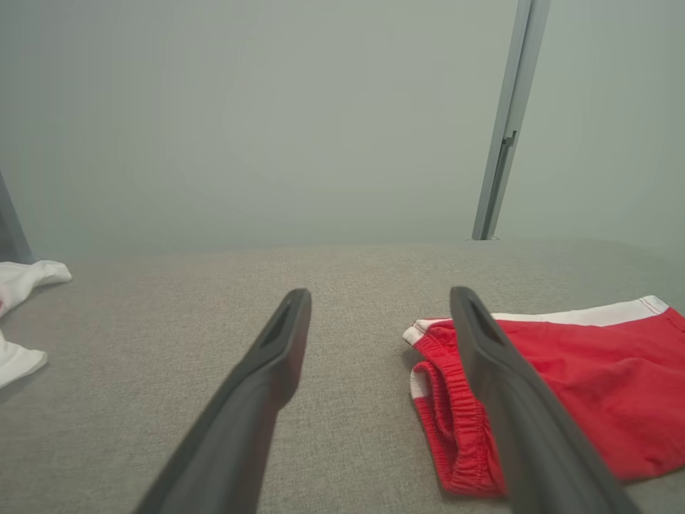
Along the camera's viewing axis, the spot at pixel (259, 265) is 42.9 cm out.
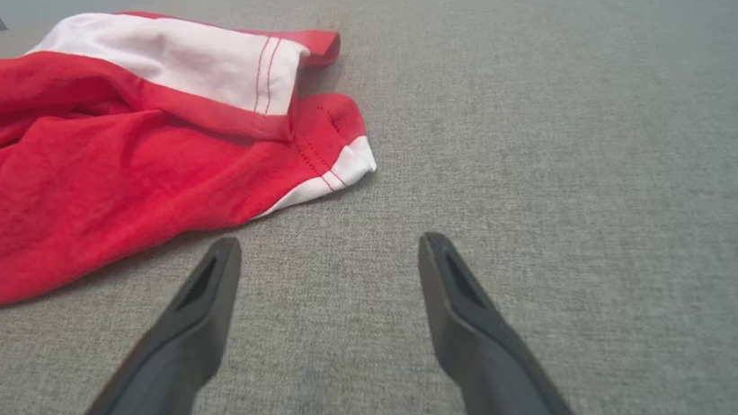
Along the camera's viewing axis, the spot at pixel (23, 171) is 15.0 cm out.
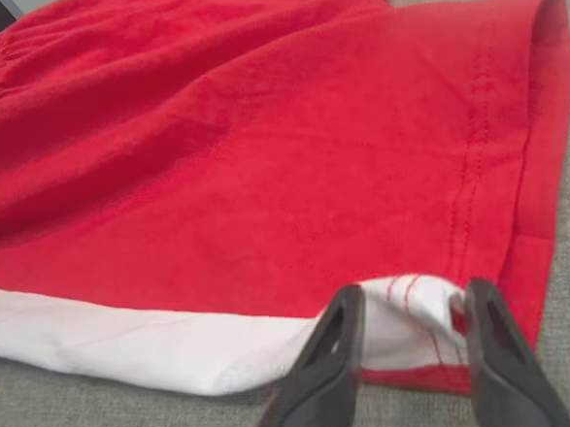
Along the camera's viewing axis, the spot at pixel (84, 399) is 16.2 cm out.
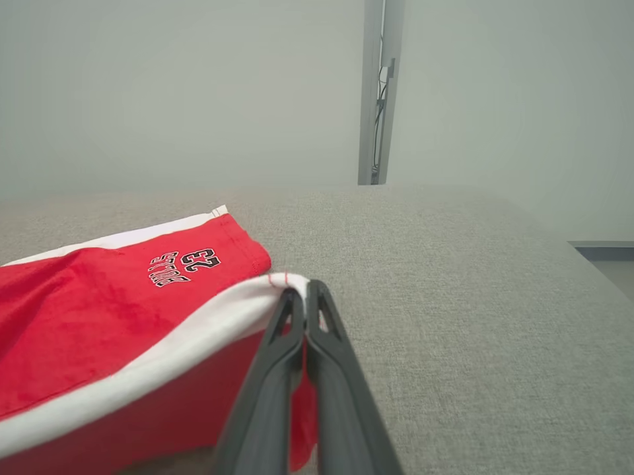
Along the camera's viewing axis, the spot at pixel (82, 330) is 22.7 cm out.
